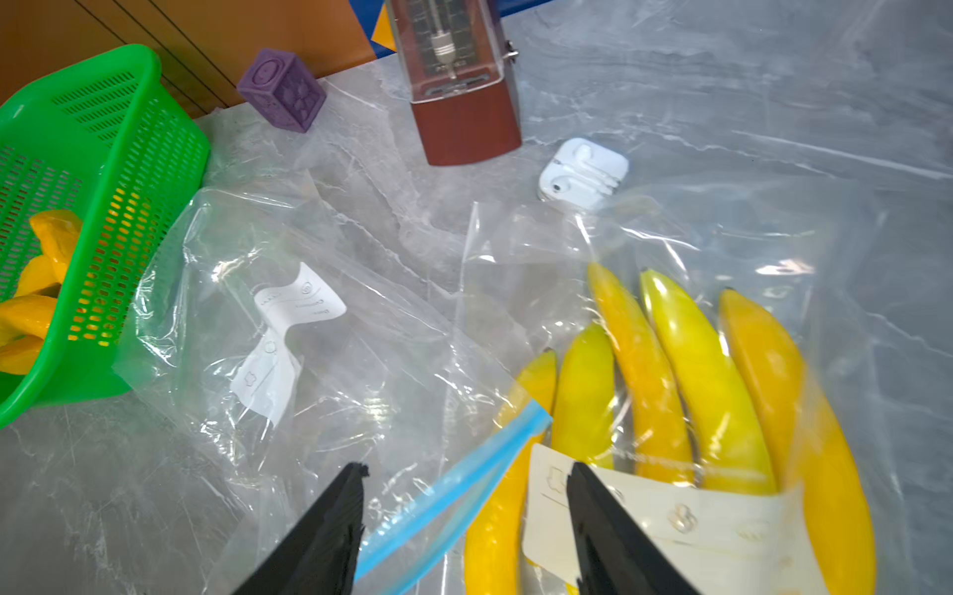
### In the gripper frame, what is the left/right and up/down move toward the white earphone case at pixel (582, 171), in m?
Shift 0.093 m right and 0.047 m up.

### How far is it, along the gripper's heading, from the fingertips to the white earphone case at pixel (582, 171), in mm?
Approximately 224 mm.

